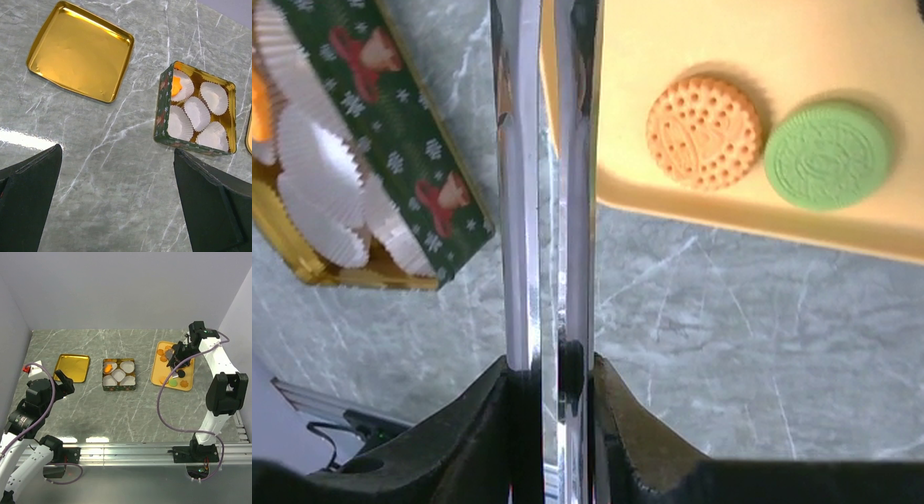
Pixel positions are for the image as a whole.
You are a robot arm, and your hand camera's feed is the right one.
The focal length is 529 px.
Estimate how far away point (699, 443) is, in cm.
38.5
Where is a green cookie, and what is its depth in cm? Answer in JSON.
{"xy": [828, 156], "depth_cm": 19.9}
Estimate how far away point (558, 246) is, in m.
0.104
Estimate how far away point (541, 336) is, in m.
0.109
